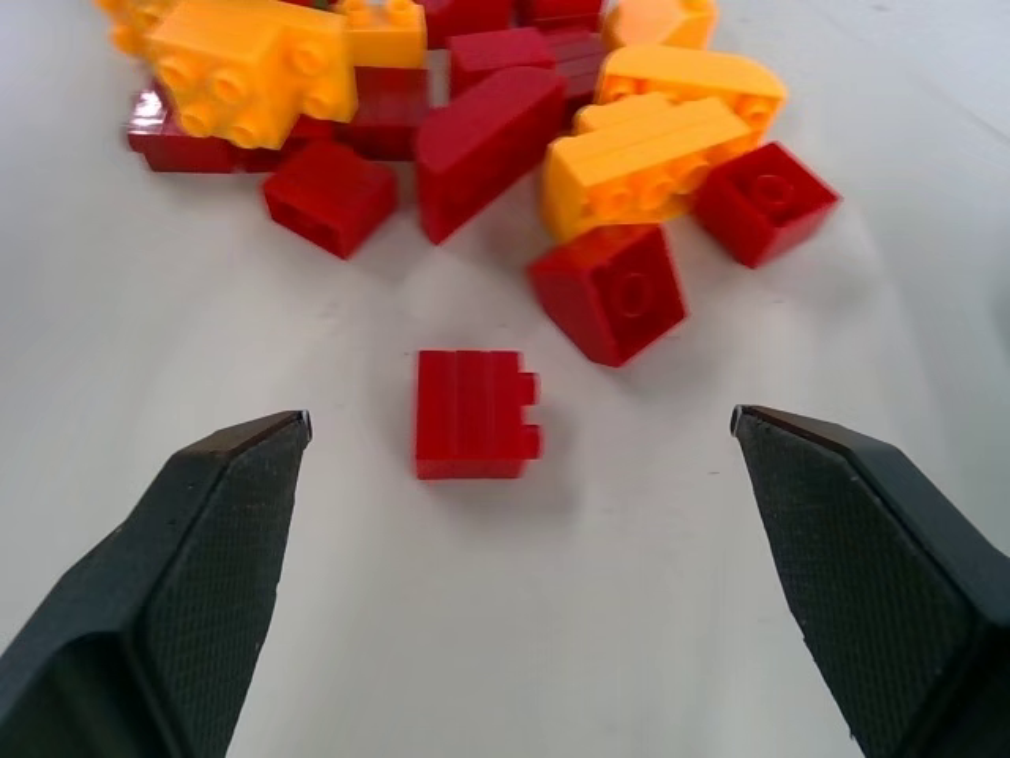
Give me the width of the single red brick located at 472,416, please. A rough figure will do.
roughly 3 centimeters

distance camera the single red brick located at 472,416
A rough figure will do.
roughly 15 centimeters

